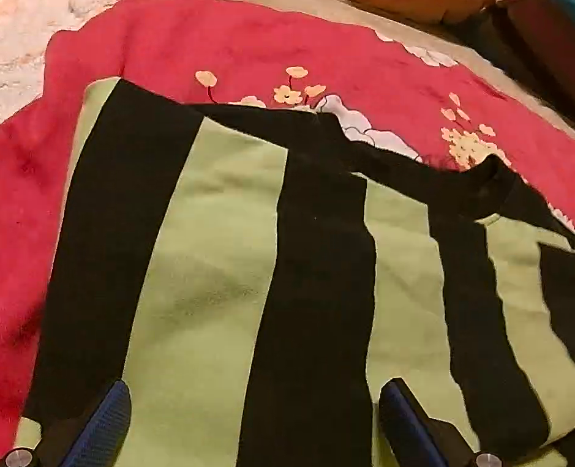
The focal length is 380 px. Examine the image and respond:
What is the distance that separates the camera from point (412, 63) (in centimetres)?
37.2

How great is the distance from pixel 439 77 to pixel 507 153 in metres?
0.12

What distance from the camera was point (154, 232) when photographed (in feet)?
0.40

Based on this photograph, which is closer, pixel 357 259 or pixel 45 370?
pixel 45 370

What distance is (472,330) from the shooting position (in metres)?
0.16

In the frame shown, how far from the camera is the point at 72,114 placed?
0.570ft

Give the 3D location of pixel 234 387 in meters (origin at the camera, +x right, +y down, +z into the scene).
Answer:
(-0.015, 0.045, 0.103)

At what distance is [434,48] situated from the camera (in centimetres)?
54.6

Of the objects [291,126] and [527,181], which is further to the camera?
[527,181]

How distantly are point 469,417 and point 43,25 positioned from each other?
48.1cm

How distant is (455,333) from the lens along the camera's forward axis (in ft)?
0.51

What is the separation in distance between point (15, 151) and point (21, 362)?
4.40 inches

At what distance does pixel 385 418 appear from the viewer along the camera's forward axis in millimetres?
104

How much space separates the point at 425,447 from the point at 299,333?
2.26 inches

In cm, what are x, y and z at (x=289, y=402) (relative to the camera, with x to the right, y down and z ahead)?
(0.1, 5.1, 10.6)

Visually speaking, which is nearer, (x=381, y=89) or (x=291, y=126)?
(x=291, y=126)

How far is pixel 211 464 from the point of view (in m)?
0.09

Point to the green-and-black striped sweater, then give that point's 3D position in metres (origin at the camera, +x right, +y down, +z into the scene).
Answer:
(204, 291), at (-0.026, 0.018, 0.116)
